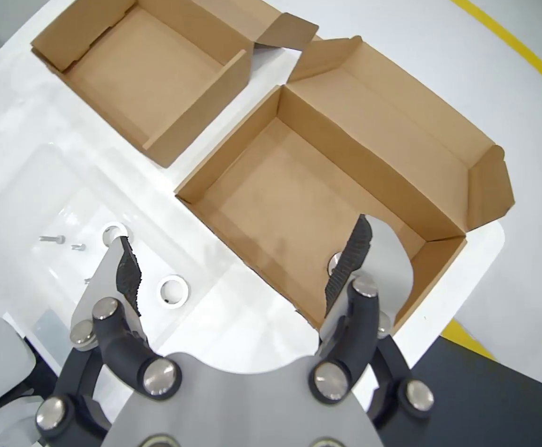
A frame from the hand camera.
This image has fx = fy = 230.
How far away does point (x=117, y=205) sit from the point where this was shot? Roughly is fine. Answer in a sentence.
Judging by eye, point (x=117, y=205) is 35cm from the camera.

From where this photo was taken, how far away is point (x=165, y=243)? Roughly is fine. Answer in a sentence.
In camera coordinates, point (x=165, y=243) has a depth of 35cm.

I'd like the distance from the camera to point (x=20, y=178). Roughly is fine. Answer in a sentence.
Point (x=20, y=178) is at a depth of 31cm.

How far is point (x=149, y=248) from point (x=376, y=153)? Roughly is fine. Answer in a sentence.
Between point (x=149, y=248) and point (x=376, y=153), the distance is 36cm.

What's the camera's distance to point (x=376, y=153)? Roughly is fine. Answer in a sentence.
The distance from the camera to point (x=376, y=153) comes out to 31cm.

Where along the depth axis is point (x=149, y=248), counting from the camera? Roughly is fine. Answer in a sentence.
In camera coordinates, point (x=149, y=248) has a depth of 34cm.

